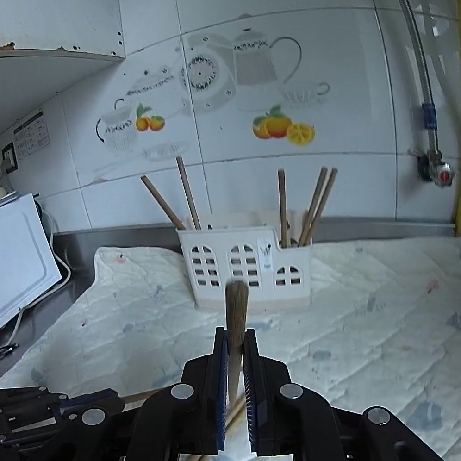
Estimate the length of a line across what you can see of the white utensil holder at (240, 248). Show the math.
True size: about 18.7 cm
Opposite edges: (186, 265), (310, 259)
Apparent size = sqrt((310 - 186)^2 + (265 - 259)^2) = 124 px
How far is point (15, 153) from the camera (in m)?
0.61
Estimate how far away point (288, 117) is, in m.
0.40
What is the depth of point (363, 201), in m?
0.43
